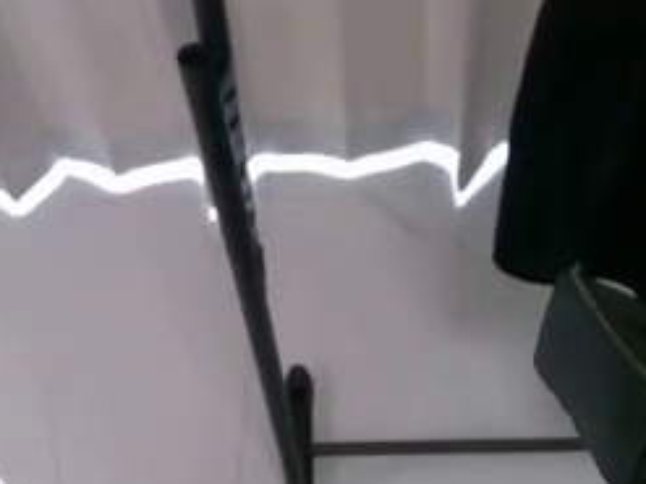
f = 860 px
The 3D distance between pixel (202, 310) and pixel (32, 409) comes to 0.3 meters.
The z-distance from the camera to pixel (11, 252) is 1.4 meters.
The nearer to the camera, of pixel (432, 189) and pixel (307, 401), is pixel (307, 401).
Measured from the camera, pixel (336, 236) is 1.4 meters away.
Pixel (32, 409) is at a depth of 1.2 meters.
